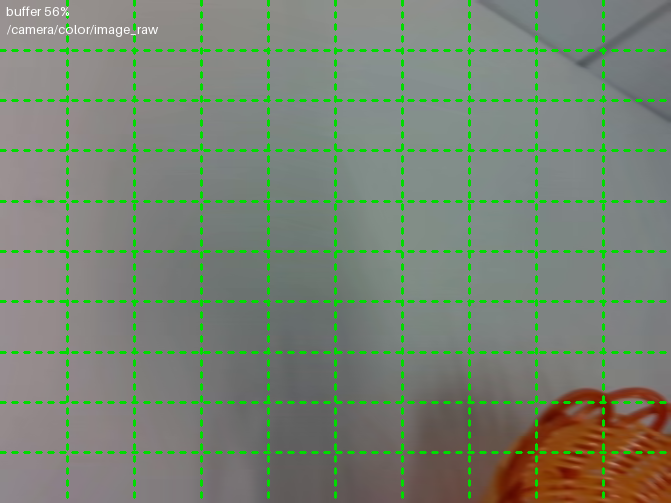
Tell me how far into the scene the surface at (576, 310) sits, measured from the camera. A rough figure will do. Approx. 0.33m
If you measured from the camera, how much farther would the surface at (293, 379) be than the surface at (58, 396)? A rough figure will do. Approx. 0.05m
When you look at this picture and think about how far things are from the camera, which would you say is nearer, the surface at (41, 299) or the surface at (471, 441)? The surface at (41, 299)
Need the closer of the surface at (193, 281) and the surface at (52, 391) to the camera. The surface at (52, 391)
